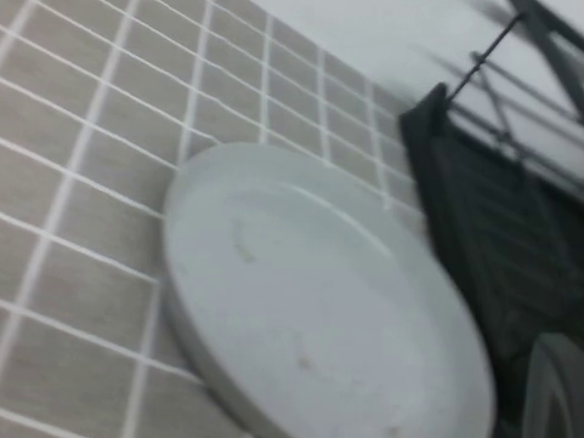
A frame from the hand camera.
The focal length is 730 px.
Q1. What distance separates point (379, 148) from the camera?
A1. 52.5 cm

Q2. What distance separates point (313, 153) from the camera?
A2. 46.5 cm

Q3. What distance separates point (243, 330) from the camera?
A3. 32.2 cm

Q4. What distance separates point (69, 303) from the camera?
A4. 27.7 cm

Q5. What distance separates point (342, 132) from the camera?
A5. 50.8 cm

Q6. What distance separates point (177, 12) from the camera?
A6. 48.2 cm

